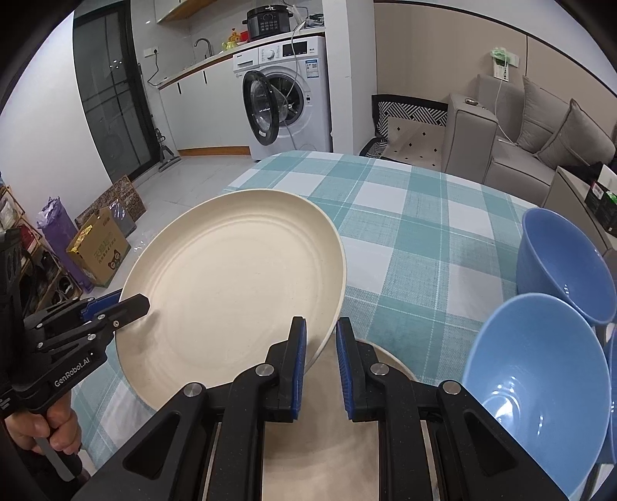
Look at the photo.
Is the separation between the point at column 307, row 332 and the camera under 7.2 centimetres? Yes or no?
no
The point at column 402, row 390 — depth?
6.5 centimetres
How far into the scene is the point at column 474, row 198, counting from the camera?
34.8 centimetres
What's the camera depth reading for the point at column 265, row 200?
20.9 centimetres
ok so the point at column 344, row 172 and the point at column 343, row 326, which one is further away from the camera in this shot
the point at column 344, row 172
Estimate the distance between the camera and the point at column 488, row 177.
76.3 centimetres
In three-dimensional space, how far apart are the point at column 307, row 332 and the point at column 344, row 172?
36.0 centimetres
